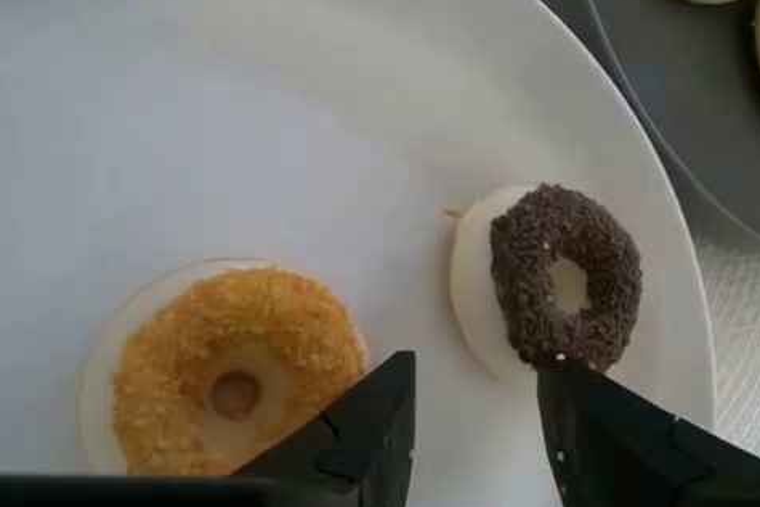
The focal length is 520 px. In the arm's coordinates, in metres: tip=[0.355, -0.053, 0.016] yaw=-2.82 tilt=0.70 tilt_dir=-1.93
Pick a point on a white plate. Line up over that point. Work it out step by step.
White plate: at (90, 133)
Spot straight below the gripper: (434, 373)
Error right in the picture ≈ -0.072 m
Error up in the picture ≈ 0.042 m
Picture right, in the arm's axes = (cos(yaw), sin(yaw)) = (cos(-2.82), sin(-2.82)) = (-0.949, -0.316)
Picture up, in the arm's axes = (-sin(yaw), cos(yaw)) = (0.316, -0.949)
Move = error right · picture right + error up · picture up = -0.072 · (-0.949, -0.316) + 0.042 · (0.316, -0.949) = (0.082, -0.017) m
New position = tip + move = (0.355, -0.053) + (0.082, -0.017) = (0.437, -0.070) m
Length of the move = √(0.082² + (-0.017)²) = 0.084 m
Lined up to begin with (within 0.02 m)? 0.084 ≥ 0.02, so no
